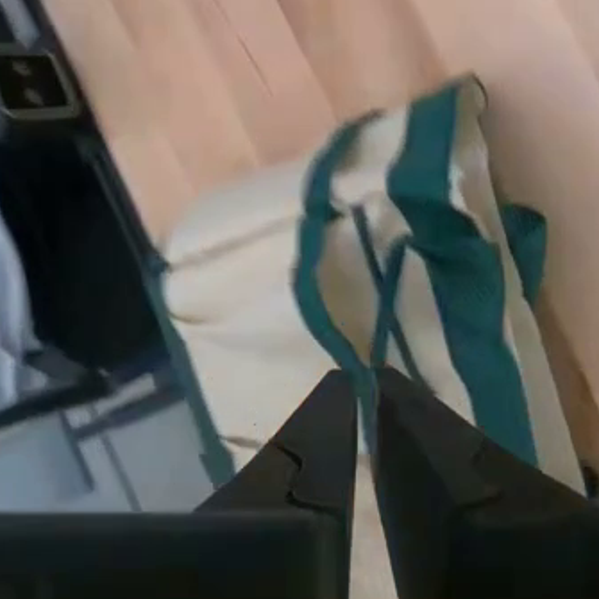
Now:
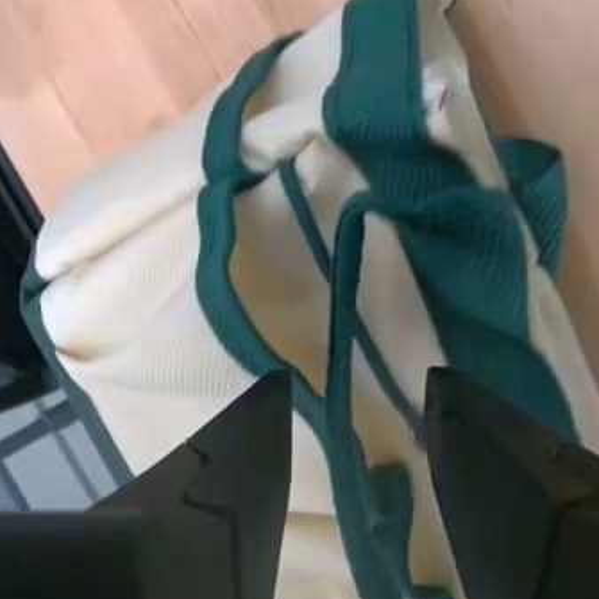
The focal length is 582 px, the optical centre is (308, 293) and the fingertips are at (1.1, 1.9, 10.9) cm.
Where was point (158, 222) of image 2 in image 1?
[265, 236]
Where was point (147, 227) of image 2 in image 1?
[256, 238]
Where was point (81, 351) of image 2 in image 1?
[192, 317]
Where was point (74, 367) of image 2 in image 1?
[184, 328]
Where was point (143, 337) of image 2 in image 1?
[243, 312]
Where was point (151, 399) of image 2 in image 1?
[240, 356]
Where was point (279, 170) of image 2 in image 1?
[352, 212]
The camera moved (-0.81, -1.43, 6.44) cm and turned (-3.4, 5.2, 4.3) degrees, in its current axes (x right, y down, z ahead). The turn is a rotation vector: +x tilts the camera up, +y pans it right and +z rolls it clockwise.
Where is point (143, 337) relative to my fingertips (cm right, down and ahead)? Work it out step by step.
Same point in image 1: (243, 312)
Lens distortion: small
Corrected for the turn = (243, 312) rotated by (3.4, -5.2, -4.3) degrees = (189, 284)
Disparity in y = 284 - 337 = -53 px
Pixels from centre = 284 - 293 = -9 px
Depth = (focal length * move down - pixels from centre * move ahead) / disparity = (582 * (-1.43) - (-9) * 6.44) / (-53) = (-832.26 - (-57.96)) / (-53) = -774.3 / (-53) = 14.6 cm
Right of the camera = (x - centre x) * depth / focal length = (143 - 308) * 14.6 / 582 = -4.1 cm
Down from the camera = (y - centre y) * depth / focal length = (337 - 293) * 14.6 / 582 = 1.1 cm
From the fingertips = (right, down, depth) - fingertips = (-4.1, 1.1, 14.6) - (1.1, 1.9, 10.9) = (-5.2, -0.8, 3.7) cm
Between the fingers? no
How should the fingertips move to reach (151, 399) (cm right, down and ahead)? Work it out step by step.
Same point in image 1: (240, 356)
Lens distortion: small
Corrected for the turn = (240, 356) rotated by (3.4, -5.2, -4.3) degrees = (190, 329)
Disparity in y = 329 - 399 = -70 px
Pixels from centre = 329 - 293 = 36 px
Depth = (focal length * move down - pixels from centre * move ahead) / disparity = (582 * (-1.43) - 36 * 6.44) / (-70) = (-832.26 - 231.84) / (-70) = -1064.1 / (-70) = 15.2 cm
Right of the camera = (x - centre x) * depth / focal length = (151 - 308) * 15.2 / 582 = -4.1 cm
Down from the camera = (y - centre y) * depth / focal length = (399 - 293) * 15.2 / 582 = 2.8 cm
From the fingertips = (right, down, depth) - fingertips = (-4.1, 2.8, 15.2) - (1.1, 1.9, 10.9) = (-5.2, 0.9, 4.3) cm
Between the fingers? no
